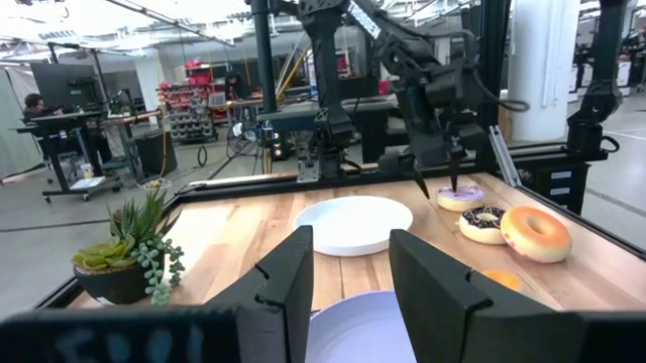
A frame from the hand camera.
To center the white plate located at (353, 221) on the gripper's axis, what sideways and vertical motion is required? Right 3.5 cm / down 19.0 cm.
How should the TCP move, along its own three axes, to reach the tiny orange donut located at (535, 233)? Right 24.3 cm / down 13.3 cm / forward 25.5 cm.
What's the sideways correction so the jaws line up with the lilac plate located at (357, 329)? Right 1.9 cm.
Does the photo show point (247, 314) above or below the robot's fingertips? Below.
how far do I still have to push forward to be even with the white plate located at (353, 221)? 40.5 cm.
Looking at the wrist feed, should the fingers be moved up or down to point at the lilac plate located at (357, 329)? Down.
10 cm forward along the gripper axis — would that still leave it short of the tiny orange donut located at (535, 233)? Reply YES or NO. YES.
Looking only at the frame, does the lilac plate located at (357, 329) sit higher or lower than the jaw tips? Lower.
